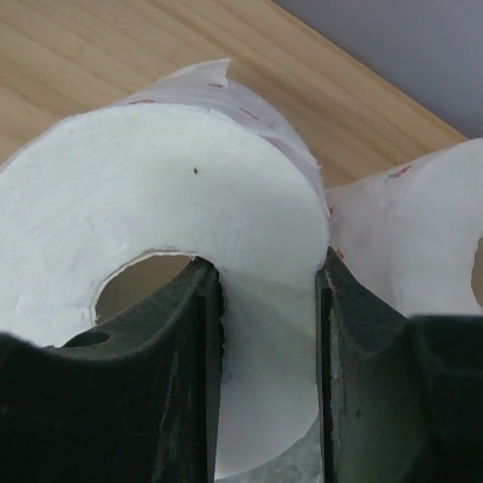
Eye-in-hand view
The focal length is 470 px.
**Question:** The gripper must shift which way to line up with the white paper towel roll at 195,168, left or right? Tell me briefly.
**Answer:** My answer: left.

